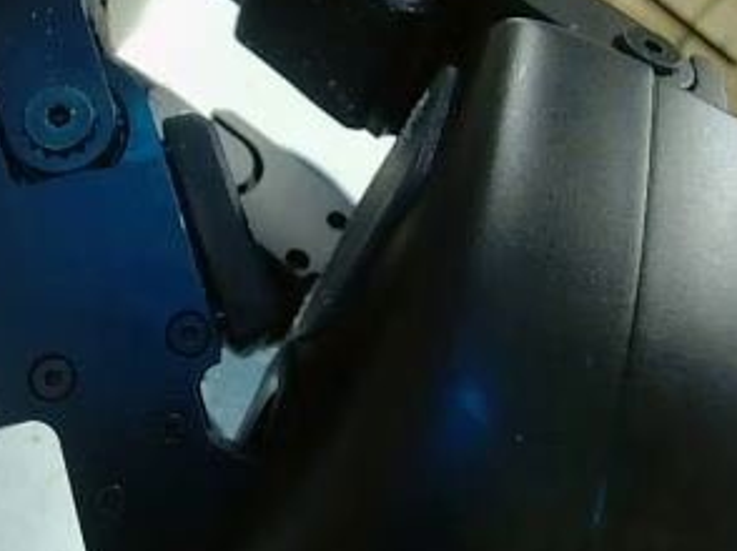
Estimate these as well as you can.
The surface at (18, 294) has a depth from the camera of 6.8 centimeters.
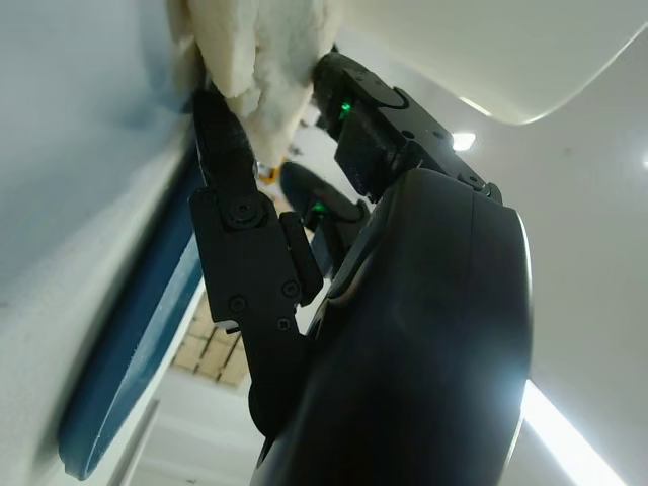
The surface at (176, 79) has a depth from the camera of 8.7 centimeters.
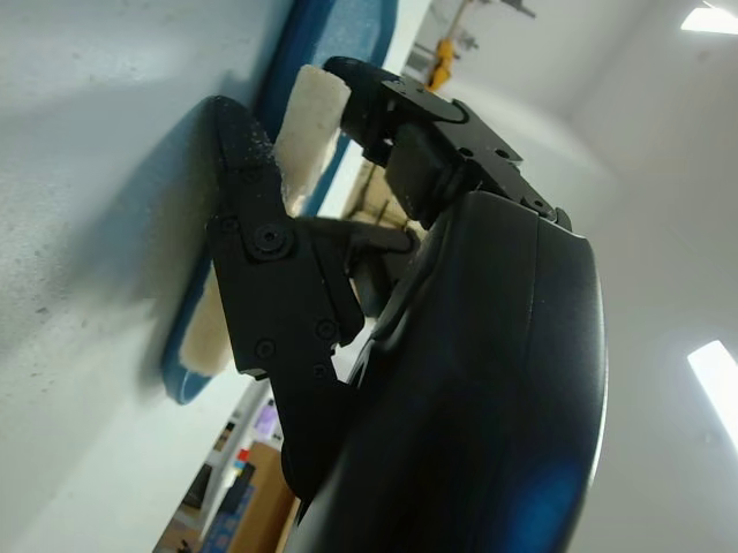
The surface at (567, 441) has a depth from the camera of 5.2 centimeters.
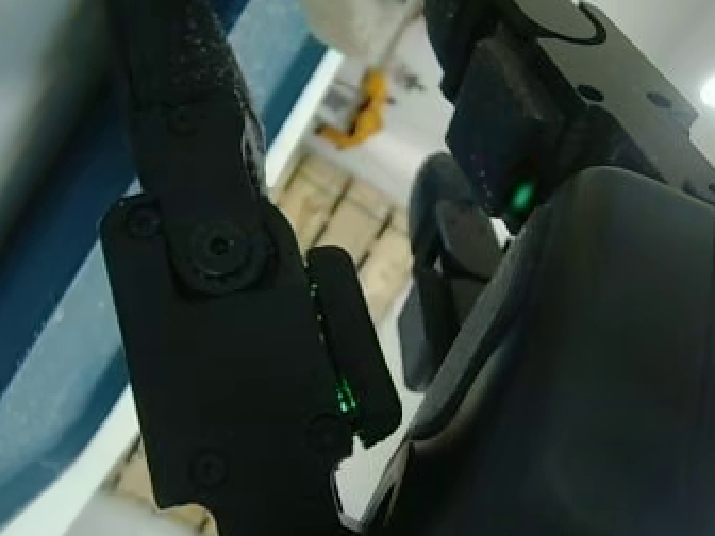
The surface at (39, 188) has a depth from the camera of 11.5 centimeters.
